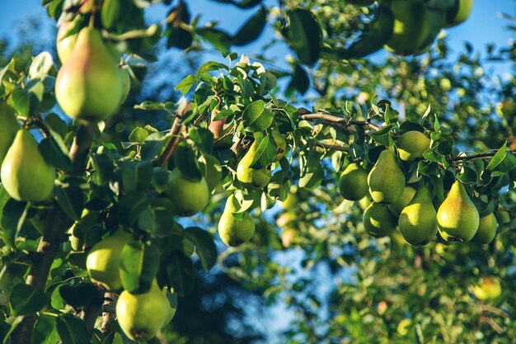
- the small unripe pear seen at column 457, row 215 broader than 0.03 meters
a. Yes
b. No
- a
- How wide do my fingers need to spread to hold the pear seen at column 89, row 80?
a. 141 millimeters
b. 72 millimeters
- b
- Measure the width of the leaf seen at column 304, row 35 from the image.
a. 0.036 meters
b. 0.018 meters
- a
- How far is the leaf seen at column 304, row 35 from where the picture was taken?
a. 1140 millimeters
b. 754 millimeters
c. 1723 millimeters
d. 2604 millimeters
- a
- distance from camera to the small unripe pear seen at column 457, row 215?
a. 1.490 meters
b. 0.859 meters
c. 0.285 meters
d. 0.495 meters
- a
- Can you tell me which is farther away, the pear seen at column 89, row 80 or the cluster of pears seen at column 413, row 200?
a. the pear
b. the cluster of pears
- b
